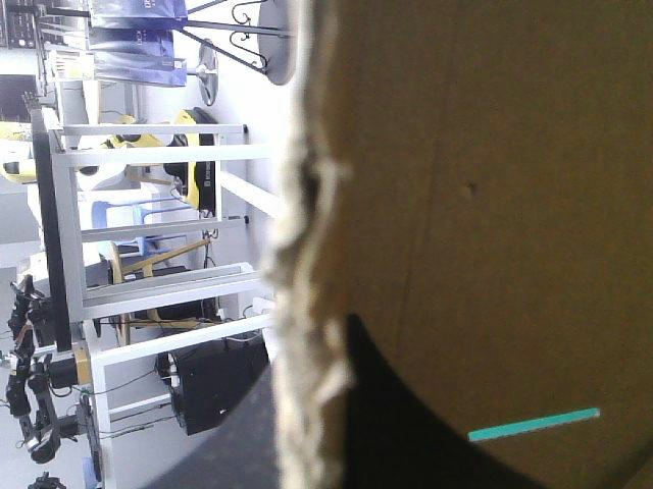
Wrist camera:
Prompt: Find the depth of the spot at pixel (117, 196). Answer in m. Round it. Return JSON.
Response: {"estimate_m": 3.69}

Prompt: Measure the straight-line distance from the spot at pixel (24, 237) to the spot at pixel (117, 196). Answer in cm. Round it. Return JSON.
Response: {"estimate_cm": 70}

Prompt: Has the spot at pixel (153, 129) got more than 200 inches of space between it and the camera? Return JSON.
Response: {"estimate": false}

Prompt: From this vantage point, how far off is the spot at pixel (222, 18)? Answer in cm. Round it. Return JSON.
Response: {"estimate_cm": 256}

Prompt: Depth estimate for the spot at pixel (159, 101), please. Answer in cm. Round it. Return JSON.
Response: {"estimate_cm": 426}

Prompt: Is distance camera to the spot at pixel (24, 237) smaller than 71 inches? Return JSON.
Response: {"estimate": false}

